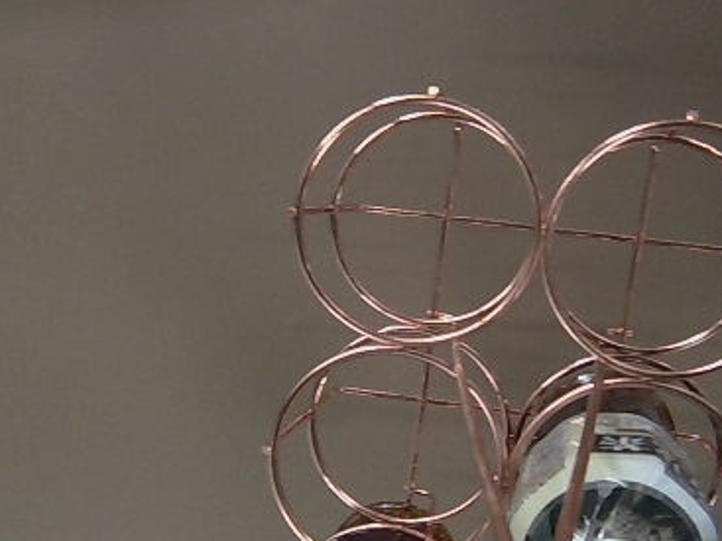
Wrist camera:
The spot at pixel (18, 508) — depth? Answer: 58.9 centimeters
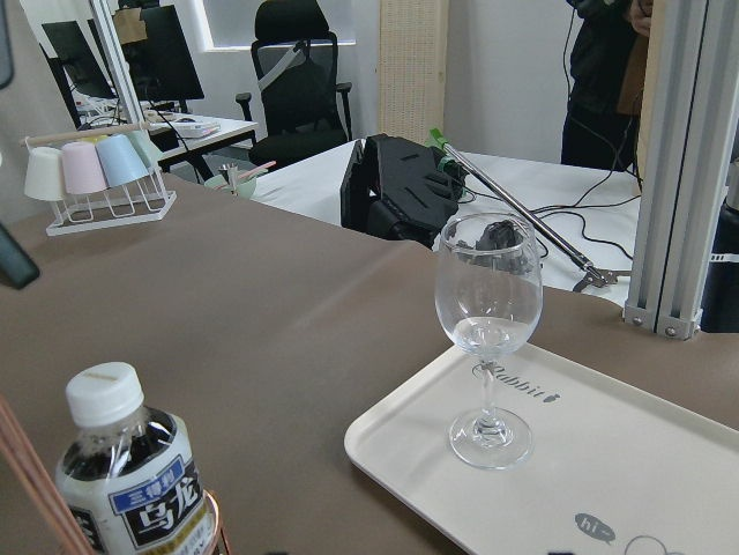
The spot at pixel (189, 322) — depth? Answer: 69.6 centimeters
